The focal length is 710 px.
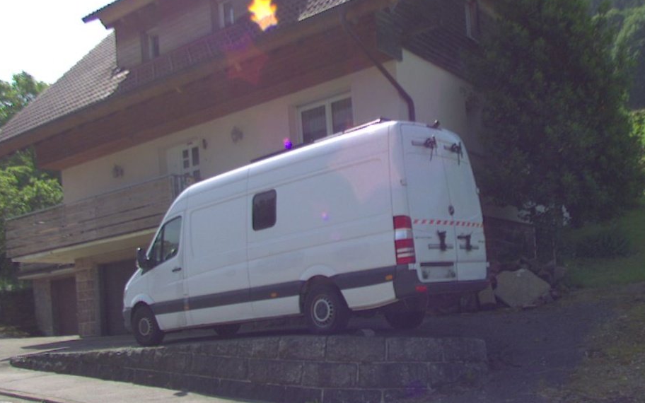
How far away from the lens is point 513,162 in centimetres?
1422

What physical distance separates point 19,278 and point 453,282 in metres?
26.3

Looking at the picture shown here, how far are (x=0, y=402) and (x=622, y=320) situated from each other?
954 cm

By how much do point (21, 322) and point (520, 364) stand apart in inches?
947

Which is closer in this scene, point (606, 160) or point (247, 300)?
point (247, 300)

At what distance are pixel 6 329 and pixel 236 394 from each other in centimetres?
2130

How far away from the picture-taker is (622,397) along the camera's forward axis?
7084 millimetres

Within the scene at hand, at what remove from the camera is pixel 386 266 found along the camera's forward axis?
8610 millimetres

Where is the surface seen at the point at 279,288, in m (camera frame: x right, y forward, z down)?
(-0.59, 9.83, 1.18)

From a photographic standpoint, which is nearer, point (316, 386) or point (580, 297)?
point (316, 386)

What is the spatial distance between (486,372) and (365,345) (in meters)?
1.62

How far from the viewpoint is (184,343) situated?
40.6 feet

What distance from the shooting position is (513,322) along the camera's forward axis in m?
10.5

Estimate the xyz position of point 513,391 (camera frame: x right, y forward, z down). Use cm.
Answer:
(222, 789, 213)

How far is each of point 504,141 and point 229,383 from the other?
7868mm

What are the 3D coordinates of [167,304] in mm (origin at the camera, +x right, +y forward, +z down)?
(-2537, 11650, 1651)

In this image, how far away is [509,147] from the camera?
577 inches

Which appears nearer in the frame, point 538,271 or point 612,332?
point 612,332

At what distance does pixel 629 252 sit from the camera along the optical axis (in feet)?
48.4

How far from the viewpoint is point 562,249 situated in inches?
516

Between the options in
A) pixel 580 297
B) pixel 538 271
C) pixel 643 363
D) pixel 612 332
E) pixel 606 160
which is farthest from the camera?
pixel 606 160

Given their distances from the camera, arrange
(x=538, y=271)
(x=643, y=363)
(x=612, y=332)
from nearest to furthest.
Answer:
(x=643, y=363)
(x=612, y=332)
(x=538, y=271)

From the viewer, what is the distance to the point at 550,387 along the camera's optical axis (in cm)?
778
